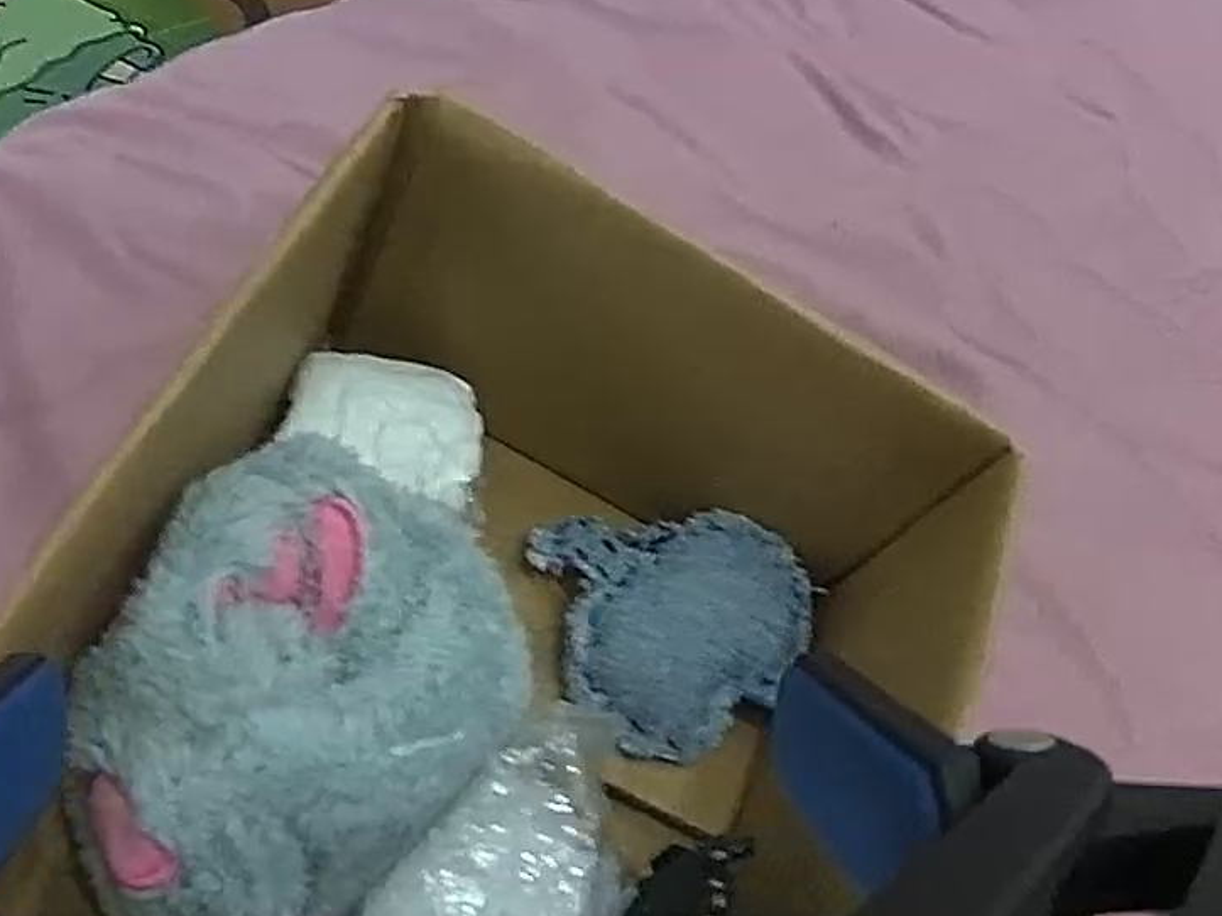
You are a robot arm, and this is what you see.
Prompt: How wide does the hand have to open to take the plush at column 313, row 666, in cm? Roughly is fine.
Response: The span of the plush at column 313, row 666 from edge to edge is 6 centimetres.

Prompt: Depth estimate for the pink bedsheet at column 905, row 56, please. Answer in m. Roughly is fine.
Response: In this image, the depth of the pink bedsheet at column 905, row 56 is roughly 0.44 metres.

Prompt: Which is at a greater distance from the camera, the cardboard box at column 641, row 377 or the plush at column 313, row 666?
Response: Of the cardboard box at column 641, row 377 and the plush at column 313, row 666, the more distant from the viewpoint is the cardboard box.

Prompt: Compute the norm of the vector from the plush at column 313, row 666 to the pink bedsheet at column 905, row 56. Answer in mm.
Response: Measured point to point, the plush at column 313, row 666 and the pink bedsheet at column 905, row 56 are 345 millimetres apart.

